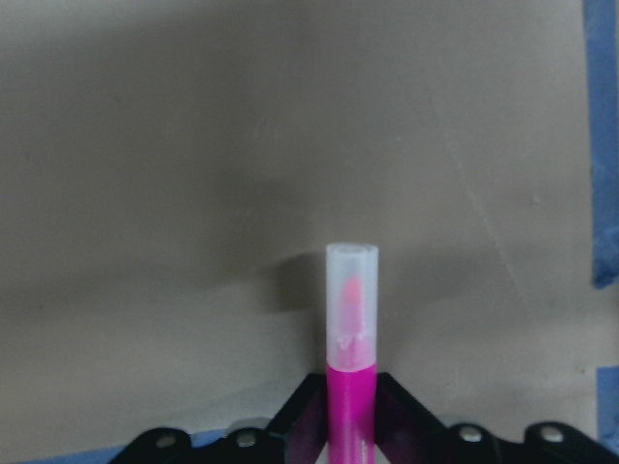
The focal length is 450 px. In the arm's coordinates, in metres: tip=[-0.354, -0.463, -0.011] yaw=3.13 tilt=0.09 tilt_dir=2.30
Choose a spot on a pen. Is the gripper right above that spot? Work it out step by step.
Pen: at (348, 372)
Spot straight below the gripper: (346, 394)
Gap right in the image ~ -0.001 m
Gap up in the image ~ 0.019 m
Image right, in the arm's axes = (cos(yaw), sin(yaw)) = (cos(3.13), sin(3.13)) = (-1.000, 0.012)
Image up, in the arm's axes = (-sin(yaw), cos(yaw)) = (-0.012, -1.000)
Move = gap right * image right + gap up * image up = -0.001 * (-1.000, 0.012) + 0.019 * (-0.012, -1.000) = (0.001, -0.019) m
New position = tip + move = (-0.354, -0.463) + (0.001, -0.019) = (-0.353, -0.482) m
Distance to move = sqrt(0.001**2 + (-0.019)**2) = 0.019 m
Lined up (within 0.02 m)? 0.019 < 0.02, so yes
